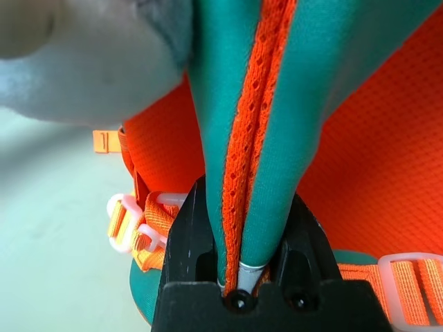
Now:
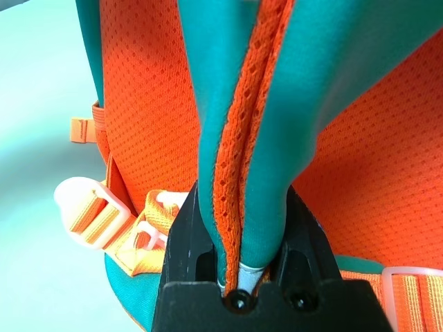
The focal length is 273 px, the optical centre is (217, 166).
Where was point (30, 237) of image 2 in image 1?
[68, 247]
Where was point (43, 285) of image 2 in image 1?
[85, 288]
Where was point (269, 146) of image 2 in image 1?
moved
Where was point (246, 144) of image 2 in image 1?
moved
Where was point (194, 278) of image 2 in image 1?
on the gripper
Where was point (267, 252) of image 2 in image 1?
moved
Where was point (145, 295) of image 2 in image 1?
hidden
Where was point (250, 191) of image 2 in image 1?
moved
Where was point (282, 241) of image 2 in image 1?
on the gripper
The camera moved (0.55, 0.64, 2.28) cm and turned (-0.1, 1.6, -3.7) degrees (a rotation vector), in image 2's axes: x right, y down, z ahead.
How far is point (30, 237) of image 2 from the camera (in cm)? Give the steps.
Match in image 1: (68, 247)
Lens distortion: small
Without the rotation = (68, 247) rotated by (0.1, -1.6, 3.7) degrees = (53, 238)
Parallax in x = 53 - 30 = 23 px
Pixels from centre = 53 - 217 = -164 px
Depth = (focal length × move right - pixels from centre × move ahead) / parallax = (273 × 0.55 - (-164) × 2.28) / 23 = (150.15 - (-373.92)) / 23 = 524.07 / 23 = 22.8 cm
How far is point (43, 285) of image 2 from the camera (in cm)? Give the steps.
Match in image 1: (85, 288)
Lens distortion: small
Without the rotation = (85, 288) rotated by (0.1, -1.6, 3.7) degrees = (68, 280)
Parallax in x = 68 - 43 = 25 px
Pixels from centre = 68 - 217 = -149 px
Depth = (focal length × move right - pixels from centre × move ahead) / parallax = (273 × 0.55 - (-149) × 2.28) / 25 = (150.15 - (-339.72)) / 25 = 489.87 / 25 = 19.6 cm
